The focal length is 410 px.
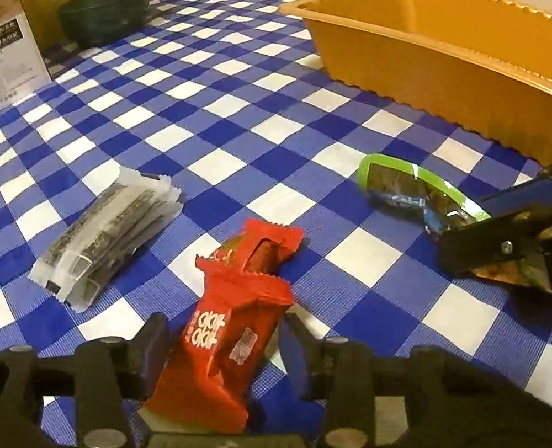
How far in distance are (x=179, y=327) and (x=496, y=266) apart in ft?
0.471

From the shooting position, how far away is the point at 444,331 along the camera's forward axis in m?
0.164

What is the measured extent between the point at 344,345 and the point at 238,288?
0.058 m

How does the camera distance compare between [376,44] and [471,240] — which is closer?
[471,240]

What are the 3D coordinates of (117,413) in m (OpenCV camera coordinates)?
(-0.028, 0.035, 0.065)

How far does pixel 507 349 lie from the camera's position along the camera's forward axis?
0.153 meters

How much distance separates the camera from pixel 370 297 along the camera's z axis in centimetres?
18.1

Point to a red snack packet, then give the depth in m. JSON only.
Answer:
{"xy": [226, 342], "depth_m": 0.137}

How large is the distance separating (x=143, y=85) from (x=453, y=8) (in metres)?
0.331

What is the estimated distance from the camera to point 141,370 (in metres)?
0.092

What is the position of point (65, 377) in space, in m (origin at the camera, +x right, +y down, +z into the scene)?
(-0.047, 0.036, 0.081)

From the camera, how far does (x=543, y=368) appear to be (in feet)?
0.468

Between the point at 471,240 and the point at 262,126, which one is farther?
the point at 262,126

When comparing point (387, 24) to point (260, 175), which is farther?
point (387, 24)

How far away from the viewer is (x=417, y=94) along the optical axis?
0.912 feet

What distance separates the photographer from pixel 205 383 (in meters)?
0.131

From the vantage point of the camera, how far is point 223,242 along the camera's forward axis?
190 millimetres

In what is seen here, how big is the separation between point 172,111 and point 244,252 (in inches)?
7.32
